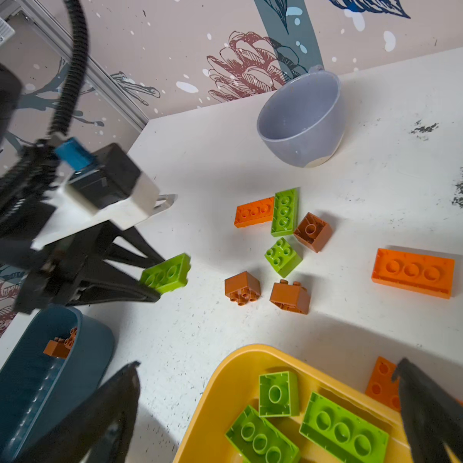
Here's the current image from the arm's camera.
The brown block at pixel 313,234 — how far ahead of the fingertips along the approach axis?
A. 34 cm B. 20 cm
B

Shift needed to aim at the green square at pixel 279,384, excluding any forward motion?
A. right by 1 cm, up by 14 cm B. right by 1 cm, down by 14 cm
B

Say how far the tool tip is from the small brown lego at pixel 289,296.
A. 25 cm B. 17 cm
B

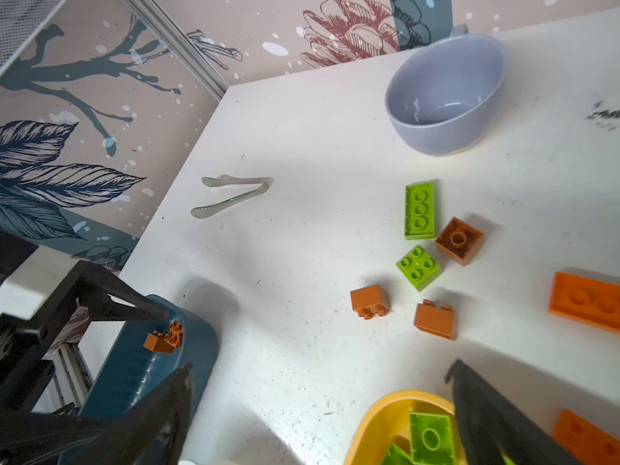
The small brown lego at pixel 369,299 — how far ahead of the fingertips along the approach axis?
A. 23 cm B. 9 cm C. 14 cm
C

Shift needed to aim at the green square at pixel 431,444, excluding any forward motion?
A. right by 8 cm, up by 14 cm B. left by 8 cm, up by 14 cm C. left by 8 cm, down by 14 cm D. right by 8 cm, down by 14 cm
D

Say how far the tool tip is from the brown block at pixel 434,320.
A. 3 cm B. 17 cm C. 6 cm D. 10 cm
B

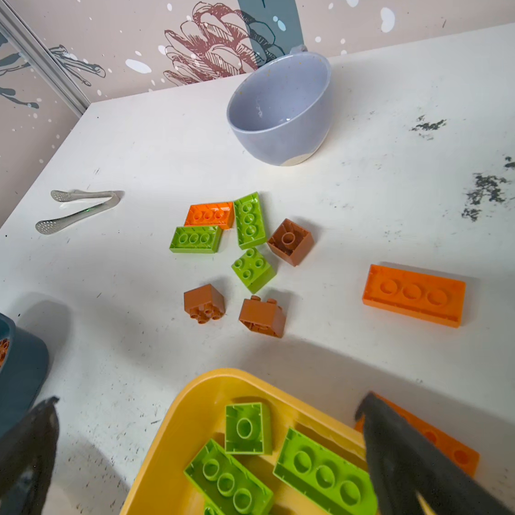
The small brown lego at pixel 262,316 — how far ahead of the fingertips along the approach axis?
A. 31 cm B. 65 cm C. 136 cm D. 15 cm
D

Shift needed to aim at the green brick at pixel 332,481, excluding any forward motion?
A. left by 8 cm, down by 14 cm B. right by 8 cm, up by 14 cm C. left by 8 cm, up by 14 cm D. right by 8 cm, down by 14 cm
D

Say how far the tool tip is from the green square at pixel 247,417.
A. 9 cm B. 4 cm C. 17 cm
C

